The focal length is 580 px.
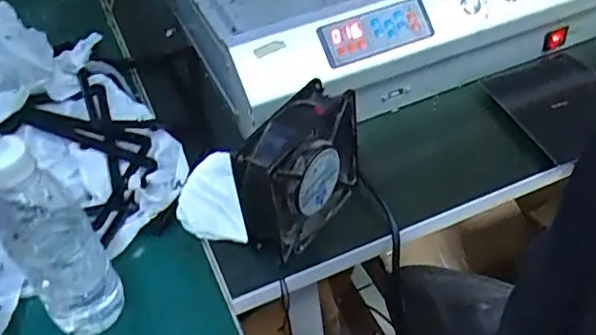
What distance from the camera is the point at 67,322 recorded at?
1.563ft

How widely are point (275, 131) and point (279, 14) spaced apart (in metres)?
0.16

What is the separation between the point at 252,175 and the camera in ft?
1.50

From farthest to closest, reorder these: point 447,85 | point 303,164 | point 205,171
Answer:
1. point 447,85
2. point 205,171
3. point 303,164

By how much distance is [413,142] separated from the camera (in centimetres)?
62.2

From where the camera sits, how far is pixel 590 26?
66.4 centimetres

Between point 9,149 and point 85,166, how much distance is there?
0.21m

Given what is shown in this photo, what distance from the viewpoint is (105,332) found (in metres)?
0.49

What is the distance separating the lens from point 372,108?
60.9cm

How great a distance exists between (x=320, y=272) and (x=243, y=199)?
3.79 inches

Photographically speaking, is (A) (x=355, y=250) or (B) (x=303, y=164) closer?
(B) (x=303, y=164)

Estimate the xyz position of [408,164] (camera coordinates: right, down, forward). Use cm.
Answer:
(11.5, -0.3, 60.5)

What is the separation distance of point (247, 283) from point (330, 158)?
0.415 ft

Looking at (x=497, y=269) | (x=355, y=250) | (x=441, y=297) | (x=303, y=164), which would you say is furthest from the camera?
(x=497, y=269)

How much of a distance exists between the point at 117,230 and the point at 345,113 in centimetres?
23.8

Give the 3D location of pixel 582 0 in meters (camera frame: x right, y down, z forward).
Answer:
(0.311, -0.183, 0.639)

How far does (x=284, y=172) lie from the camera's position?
44.7 centimetres

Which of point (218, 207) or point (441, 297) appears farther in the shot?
point (441, 297)

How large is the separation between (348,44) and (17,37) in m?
0.33

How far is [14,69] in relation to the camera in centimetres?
60.5

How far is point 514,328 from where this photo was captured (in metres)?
0.37

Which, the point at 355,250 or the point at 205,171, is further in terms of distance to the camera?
the point at 205,171

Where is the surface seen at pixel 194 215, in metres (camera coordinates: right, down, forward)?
(-0.095, 0.044, 0.536)
